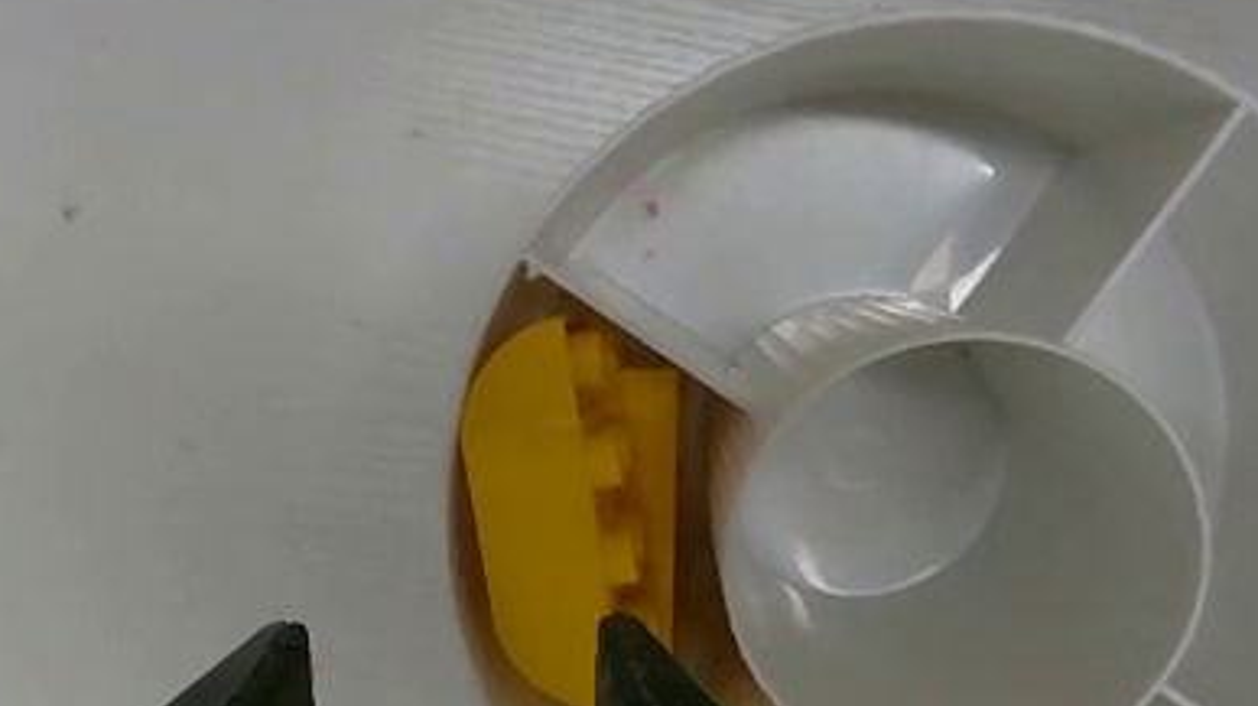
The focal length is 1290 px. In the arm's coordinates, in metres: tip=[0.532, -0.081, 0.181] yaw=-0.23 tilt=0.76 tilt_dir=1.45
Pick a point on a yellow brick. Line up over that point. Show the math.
Yellow brick: at (557, 522)
Where the gripper would land: (502, 559)
Offset right in the picture ≈ 0.008 m
Offset up in the picture ≈ 0.006 m
Picture right, in the arm's axes = (cos(yaw), sin(yaw)) = (cos(-0.23), sin(-0.23)) = (0.974, -0.228)
Picture up, in the arm's axes = (-sin(yaw), cos(yaw)) = (0.228, 0.974)
Move = offset right × picture right + offset up × picture up = 0.008 × (0.974, -0.228) + 0.006 × (0.228, 0.974) = (0.009, 0.004) m
Goal = tip + move = (0.532, -0.081) + (0.009, 0.004) = (0.541, -0.077) m
Length of the move = √(0.009² + 0.004²) = 0.010 m
Lined up before moving (within 0.02 m)? 0.010 < 0.02, so yes
